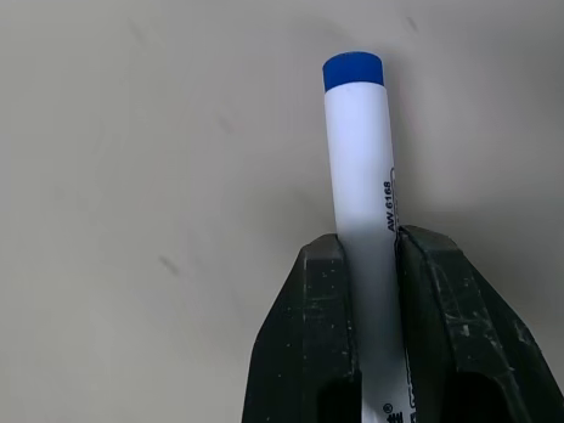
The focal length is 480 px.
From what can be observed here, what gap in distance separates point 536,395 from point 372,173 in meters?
0.049

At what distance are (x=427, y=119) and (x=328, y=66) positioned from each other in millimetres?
27

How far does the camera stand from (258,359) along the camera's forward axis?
67 mm

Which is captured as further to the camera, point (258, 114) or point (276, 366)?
point (258, 114)

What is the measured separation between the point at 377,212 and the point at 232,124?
0.043 m

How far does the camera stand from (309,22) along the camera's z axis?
11.4cm

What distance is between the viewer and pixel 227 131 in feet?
0.383

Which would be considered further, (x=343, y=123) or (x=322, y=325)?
(x=343, y=123)

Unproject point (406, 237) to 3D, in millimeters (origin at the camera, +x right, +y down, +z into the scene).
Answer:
(24, 5, 93)

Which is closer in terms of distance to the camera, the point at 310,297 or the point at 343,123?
the point at 310,297

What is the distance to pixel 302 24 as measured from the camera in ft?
0.374

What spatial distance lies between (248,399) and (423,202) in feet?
0.213

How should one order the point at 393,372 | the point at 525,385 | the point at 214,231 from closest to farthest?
the point at 525,385
the point at 393,372
the point at 214,231

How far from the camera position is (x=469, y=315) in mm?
67

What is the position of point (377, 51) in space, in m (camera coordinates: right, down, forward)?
(0.023, -0.038, 0.111)

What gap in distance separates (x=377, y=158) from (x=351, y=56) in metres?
0.023

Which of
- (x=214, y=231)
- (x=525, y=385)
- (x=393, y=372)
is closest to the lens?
(x=525, y=385)

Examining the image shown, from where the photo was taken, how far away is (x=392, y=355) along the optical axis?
0.092 metres

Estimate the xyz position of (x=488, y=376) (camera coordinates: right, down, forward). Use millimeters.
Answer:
(26, 21, 60)

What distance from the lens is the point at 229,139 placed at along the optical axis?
0.117m

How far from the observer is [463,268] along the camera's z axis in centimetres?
7.7

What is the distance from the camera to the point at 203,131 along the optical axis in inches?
4.66

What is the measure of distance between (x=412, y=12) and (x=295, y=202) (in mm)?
53
